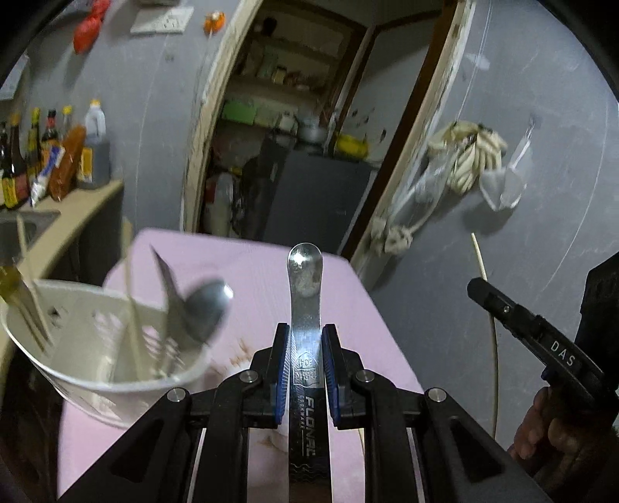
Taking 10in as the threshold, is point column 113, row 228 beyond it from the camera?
yes
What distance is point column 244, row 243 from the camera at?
18.5in
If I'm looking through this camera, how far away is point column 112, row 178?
19.7in
